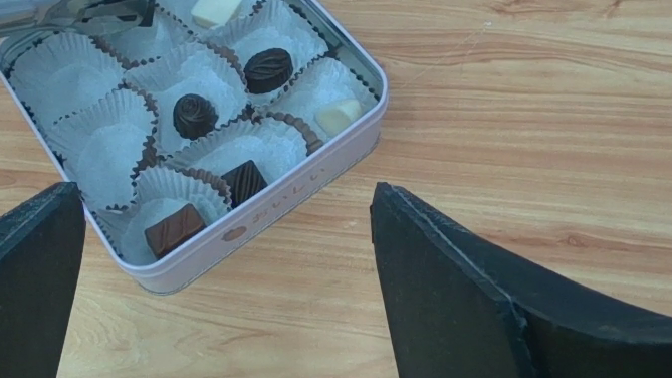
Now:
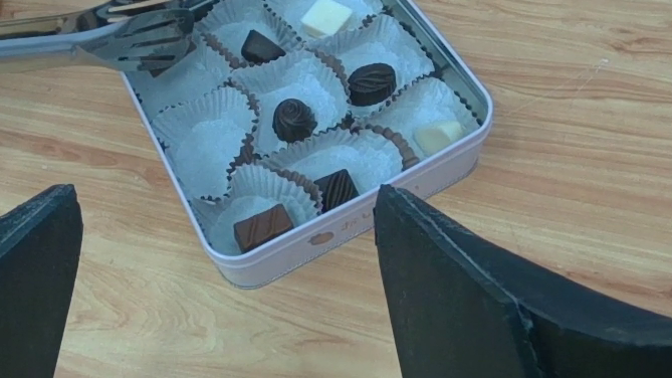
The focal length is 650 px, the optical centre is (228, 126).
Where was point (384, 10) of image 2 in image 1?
out of view
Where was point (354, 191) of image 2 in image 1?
[261, 181]
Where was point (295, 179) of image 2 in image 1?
[202, 176]
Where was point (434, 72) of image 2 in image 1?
[328, 52]
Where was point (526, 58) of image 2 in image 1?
[415, 29]
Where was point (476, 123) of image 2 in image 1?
[374, 98]
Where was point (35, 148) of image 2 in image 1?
out of view
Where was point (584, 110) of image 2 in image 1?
[473, 73]
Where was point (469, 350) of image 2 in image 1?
on the gripper
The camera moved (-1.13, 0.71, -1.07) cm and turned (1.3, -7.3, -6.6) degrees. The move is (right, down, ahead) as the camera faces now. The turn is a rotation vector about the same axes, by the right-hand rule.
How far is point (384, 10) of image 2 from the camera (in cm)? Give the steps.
Match in image 1: out of view, so can't triangulate
Depth by eye ≈ 44.4 cm
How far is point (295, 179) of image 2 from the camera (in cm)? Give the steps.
Match in image 1: (202, 176)
Lens distortion: small
Corrected for the turn = (202, 176) rotated by (-1.3, 7.3, 6.6) degrees = (278, 192)
Disparity in x = 278 - 295 = -17 px
Pixels from centre = 278 - 228 = 50 px
Depth = (focal length * move right - pixels from centre * move ahead) / disparity = (650 * (-1.13) - 50 * (-1.07)) / (-17) = (-734.5 - (-53.5)) / (-17) = -681 / (-17) = 40.1 cm
